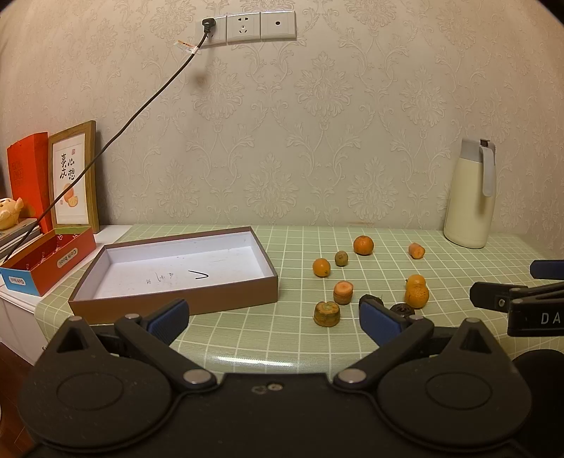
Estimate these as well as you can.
Tell me the distance between the camera and the surface at [288, 157]. In mm, please. Digits only.

636

Tell me the distance between the camera and the surface at [195, 183]. In mm, please. Digits only.

682

Tell me the distance between the camera and the surface at [69, 222]. In mm, please. Digits only.

671

